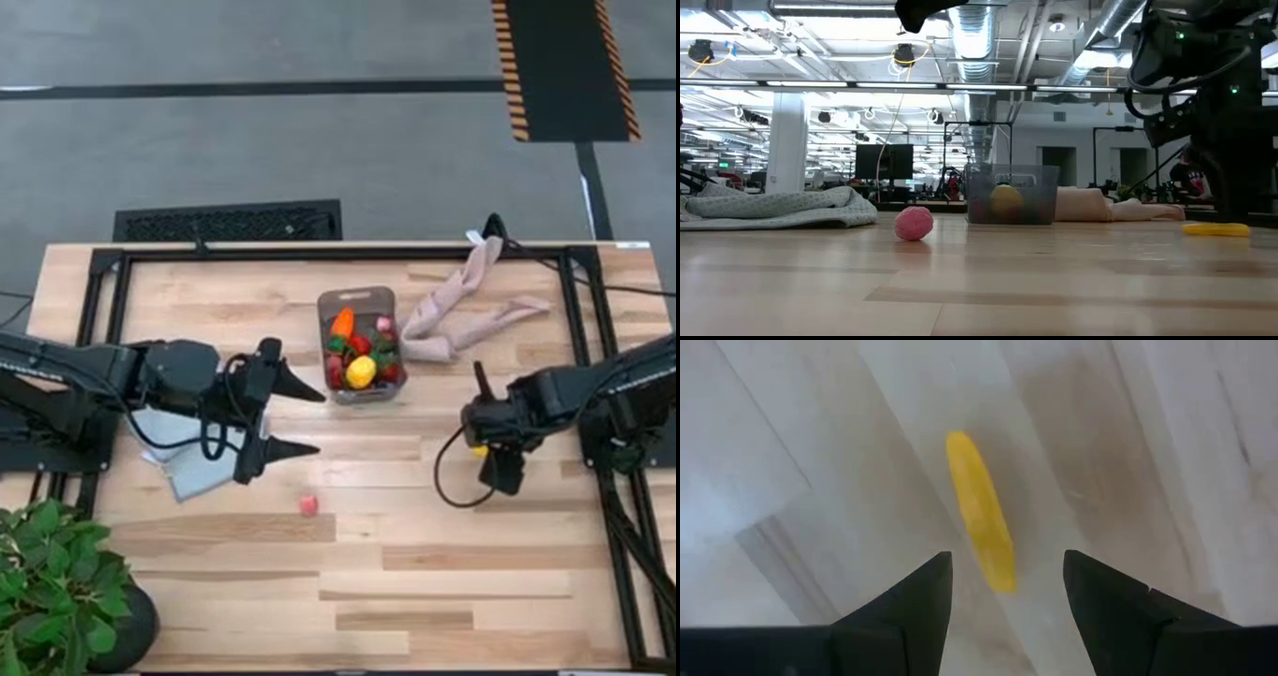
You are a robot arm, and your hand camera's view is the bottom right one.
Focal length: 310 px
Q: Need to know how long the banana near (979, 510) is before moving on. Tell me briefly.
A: The longest side of the banana near (979, 510) is approximately 6.7 centimeters.
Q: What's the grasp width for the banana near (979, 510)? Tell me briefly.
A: The banana near (979, 510) is roughly 1.5 centimeters across.
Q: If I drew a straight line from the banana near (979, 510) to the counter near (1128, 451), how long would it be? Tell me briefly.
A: The 3D distance between the banana near (979, 510) and the counter near (1128, 451) comes to 6.1 centimeters.
